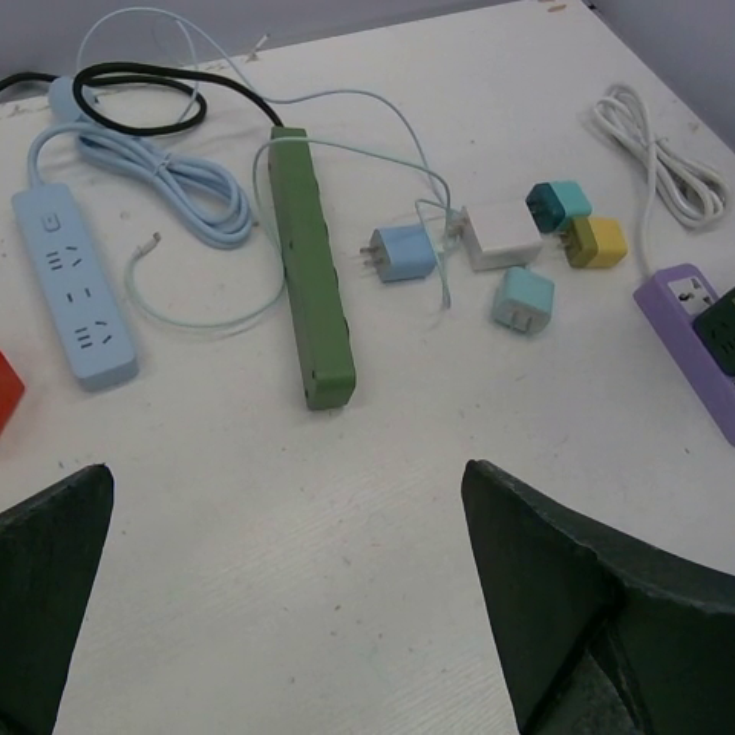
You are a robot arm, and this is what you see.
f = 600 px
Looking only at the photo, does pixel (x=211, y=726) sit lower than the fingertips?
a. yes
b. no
a. yes
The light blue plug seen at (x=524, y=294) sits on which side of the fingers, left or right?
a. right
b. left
a. right
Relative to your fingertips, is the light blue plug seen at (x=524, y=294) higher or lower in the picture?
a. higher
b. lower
a. higher
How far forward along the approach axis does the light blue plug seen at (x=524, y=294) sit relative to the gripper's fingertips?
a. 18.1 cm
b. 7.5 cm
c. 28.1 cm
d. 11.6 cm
c. 28.1 cm
